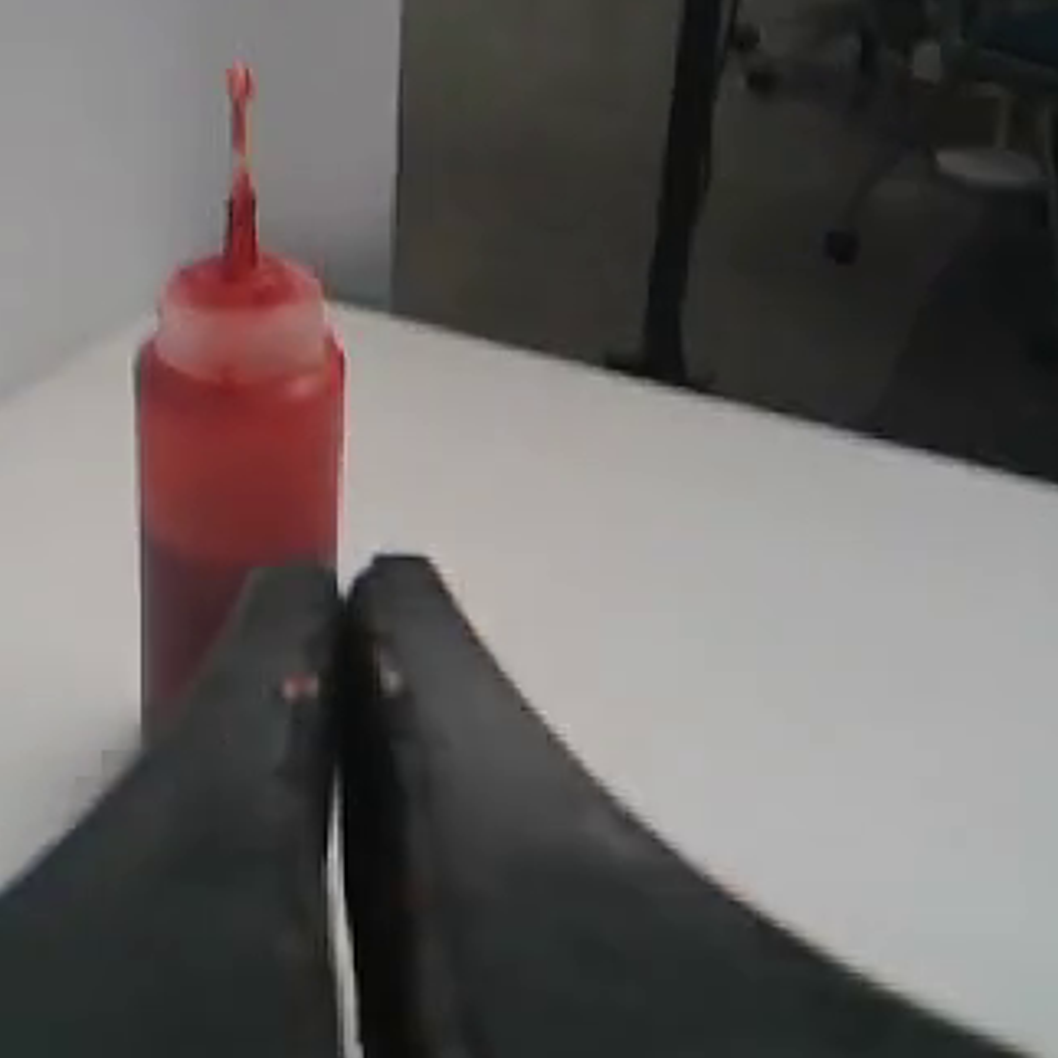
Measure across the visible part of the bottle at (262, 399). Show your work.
Real size ~ 6.8 cm
Opposite edges: (135, 399), (345, 399)
Size in the image = 345 - 135 = 210 px
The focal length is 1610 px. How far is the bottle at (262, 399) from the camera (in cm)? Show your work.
Distance from the camera = focal length * real size / size in the image = 1610 * 6.8 / 210 = 52.1 cm
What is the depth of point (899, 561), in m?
0.698
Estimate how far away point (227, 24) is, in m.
0.874
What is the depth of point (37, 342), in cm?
81.6
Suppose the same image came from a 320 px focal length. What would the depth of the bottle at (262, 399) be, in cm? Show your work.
Distance from the camera = focal length * real size / size in the image = 320 * 6.8 / 210 = 10.4 cm
